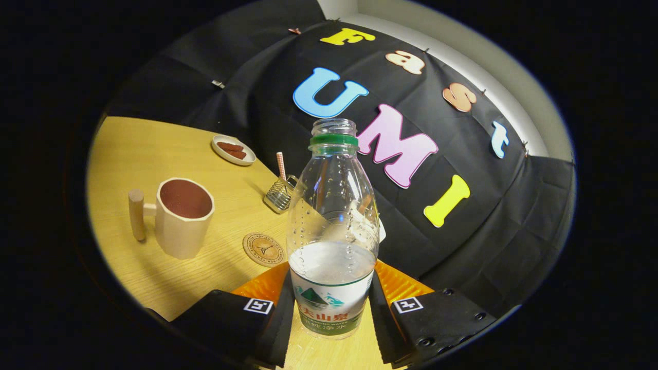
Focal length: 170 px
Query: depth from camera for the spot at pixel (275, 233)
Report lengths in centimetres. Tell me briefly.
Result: Roughly 38.3 centimeters from the viewpoint.
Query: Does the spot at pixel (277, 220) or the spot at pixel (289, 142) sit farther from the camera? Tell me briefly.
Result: I'd go with the spot at pixel (289, 142).
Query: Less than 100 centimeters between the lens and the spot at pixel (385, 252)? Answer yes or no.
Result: yes
